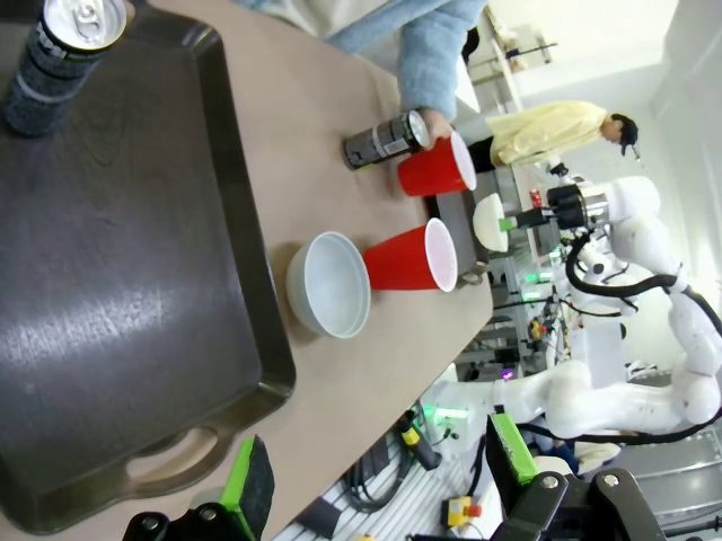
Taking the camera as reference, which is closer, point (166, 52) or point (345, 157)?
point (166, 52)

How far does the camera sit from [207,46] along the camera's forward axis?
34.9 cm

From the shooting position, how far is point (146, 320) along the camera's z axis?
0.290 meters

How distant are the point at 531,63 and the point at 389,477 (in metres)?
3.919

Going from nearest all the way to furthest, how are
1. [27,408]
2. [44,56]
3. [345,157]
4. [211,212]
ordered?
[44,56], [27,408], [211,212], [345,157]

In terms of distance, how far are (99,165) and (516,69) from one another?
162.00 inches

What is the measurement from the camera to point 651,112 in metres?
3.356

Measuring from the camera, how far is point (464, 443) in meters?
1.001

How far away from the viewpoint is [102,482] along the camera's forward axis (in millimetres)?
227

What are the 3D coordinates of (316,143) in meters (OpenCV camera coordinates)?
(-0.046, -0.173, 0.502)

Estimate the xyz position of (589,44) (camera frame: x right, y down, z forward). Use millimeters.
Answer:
(2297, -2277, 3029)

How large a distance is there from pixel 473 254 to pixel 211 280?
2.172ft

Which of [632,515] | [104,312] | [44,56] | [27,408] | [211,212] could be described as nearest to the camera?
[632,515]

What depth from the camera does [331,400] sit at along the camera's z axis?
0.456m

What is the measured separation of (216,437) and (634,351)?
4.719 metres

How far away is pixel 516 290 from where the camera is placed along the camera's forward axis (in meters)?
2.198

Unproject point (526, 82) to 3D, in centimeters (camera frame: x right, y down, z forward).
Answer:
(167.0, -188.9, 337.8)

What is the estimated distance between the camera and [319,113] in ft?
1.705

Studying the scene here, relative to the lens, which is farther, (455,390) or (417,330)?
(455,390)

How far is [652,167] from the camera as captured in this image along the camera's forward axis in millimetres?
3527

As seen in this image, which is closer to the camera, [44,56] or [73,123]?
[44,56]

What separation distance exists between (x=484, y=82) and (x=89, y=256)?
12.512 feet

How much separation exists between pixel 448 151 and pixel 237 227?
0.342 metres
